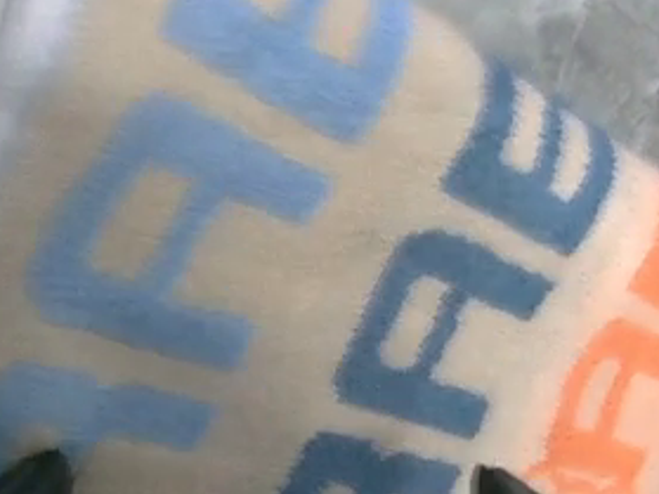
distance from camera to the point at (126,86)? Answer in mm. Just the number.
129

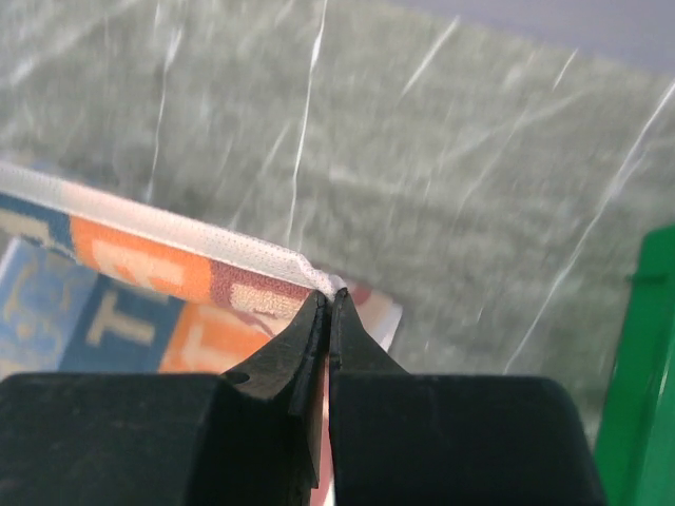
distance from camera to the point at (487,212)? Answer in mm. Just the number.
265

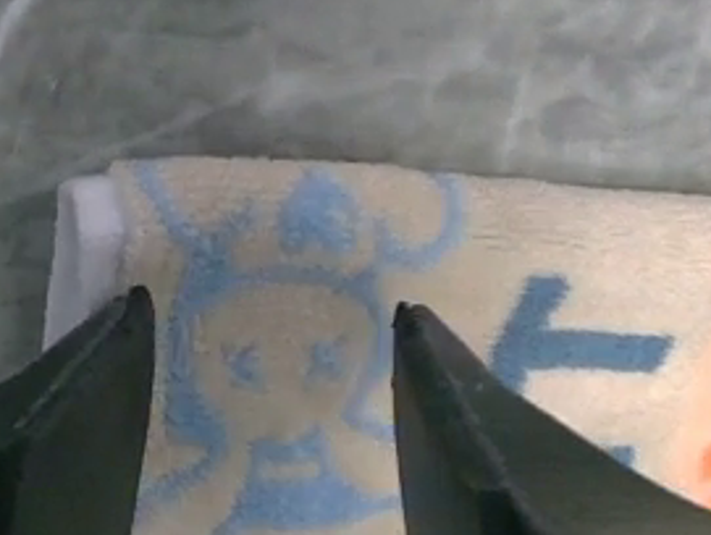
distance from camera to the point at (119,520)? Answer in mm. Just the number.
133

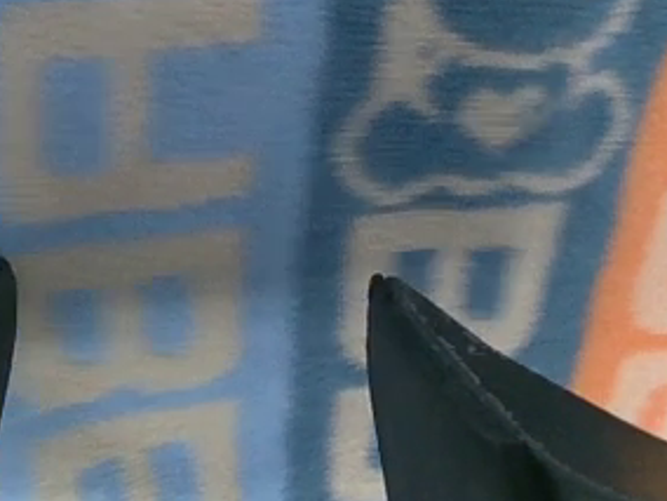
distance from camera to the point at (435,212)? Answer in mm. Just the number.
171

